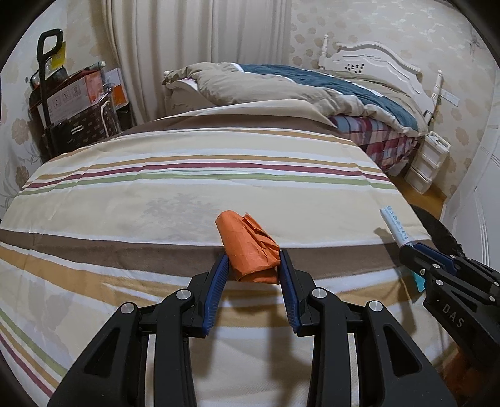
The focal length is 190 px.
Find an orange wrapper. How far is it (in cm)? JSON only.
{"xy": [252, 252], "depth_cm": 11.2}
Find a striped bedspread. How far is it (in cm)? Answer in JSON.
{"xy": [112, 224], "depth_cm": 16.3}
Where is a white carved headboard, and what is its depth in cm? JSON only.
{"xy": [356, 61], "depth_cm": 149.2}
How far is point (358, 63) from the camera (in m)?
1.492
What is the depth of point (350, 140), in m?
0.332
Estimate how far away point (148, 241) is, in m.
0.153
